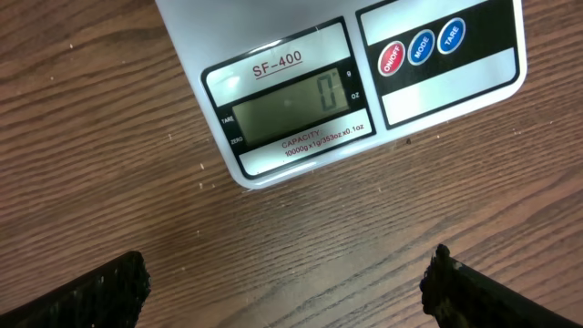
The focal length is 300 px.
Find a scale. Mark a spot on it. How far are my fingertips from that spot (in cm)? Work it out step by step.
Where the fingertips would meet: at (289, 269), depth ≈ 9.5 cm
Scale: at (324, 76), depth ≈ 13.5 cm
Ahead = object depth - fingertip depth = 13.5 - 9.5 = 4.0 cm
Right of the fingertips ≈ 1.6 cm
Down from the fingertips ≈ -7.4 cm
Straight-line distance = sqrt(ahead^2 + right^2 + down^2) = sqrt(4.0^2 + 1.6^2 + (-7.4)^2) = 8.6 cm
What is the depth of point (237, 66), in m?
0.13
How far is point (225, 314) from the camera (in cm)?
17.7
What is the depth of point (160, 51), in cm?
14.9
